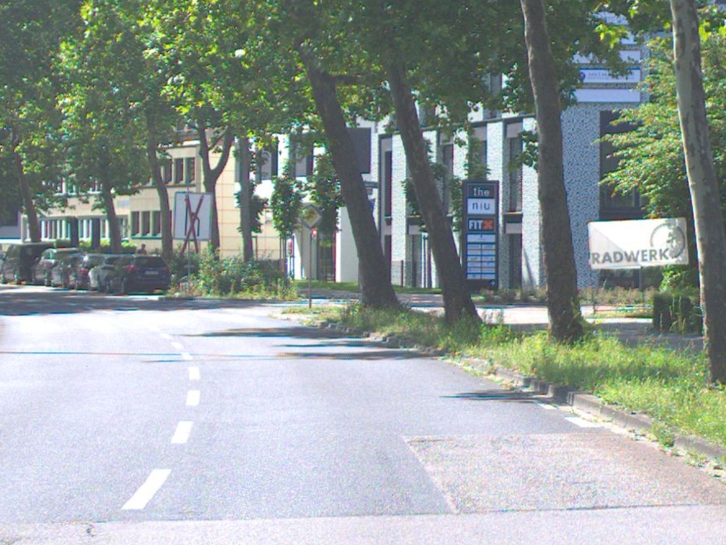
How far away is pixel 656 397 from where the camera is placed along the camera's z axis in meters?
25.1

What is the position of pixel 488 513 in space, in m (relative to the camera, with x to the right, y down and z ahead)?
(0.69, 1.32, 15.59)

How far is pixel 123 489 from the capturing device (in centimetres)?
1731

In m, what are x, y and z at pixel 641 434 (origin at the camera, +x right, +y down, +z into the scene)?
(2.23, 1.29, 22.67)

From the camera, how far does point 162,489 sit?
57.3 ft

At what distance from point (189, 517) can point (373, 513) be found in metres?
1.02

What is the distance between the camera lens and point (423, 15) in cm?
4645

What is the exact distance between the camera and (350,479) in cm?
1825

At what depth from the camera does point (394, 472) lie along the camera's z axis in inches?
736

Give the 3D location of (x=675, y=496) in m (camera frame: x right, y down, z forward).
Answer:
(1.80, 1.28, 16.34)

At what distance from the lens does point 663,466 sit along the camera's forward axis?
18529mm

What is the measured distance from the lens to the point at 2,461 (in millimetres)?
20160

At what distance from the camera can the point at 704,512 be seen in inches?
606

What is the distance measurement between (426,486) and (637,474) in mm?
1408
